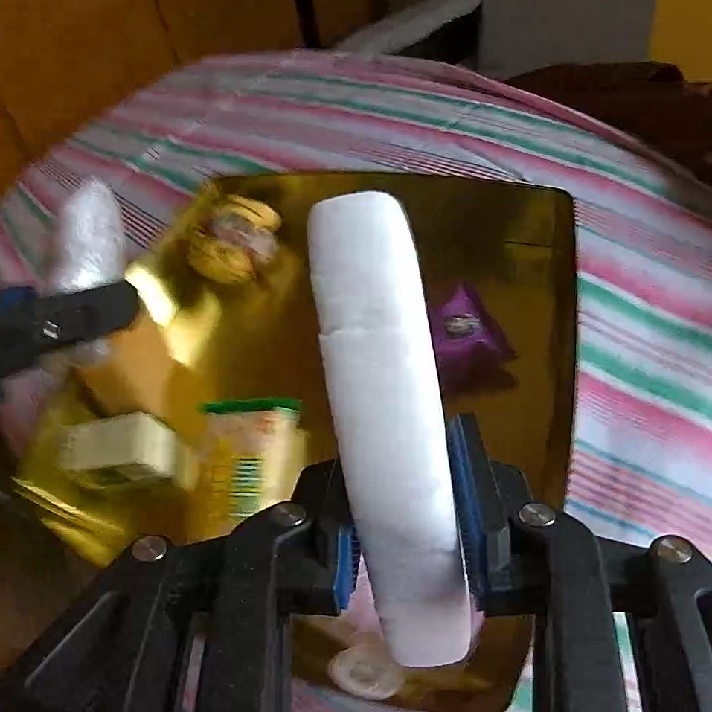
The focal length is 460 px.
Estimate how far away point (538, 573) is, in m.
0.067
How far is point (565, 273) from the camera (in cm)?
25.0
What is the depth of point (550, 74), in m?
0.630
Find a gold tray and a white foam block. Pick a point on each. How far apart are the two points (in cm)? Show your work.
Gold tray: pixel (497, 236), depth ≈ 30.6 cm
White foam block: pixel (377, 350), depth ≈ 7.8 cm
Offset across the image ≈ 8.4 cm
Depth offset = 30.6 - 7.8 = 22.8 cm
Straight-line distance = sqrt(offset across the image^2 + depth offset^2) = sqrt(8.4^2 + 22.8^2) = 24.3 cm
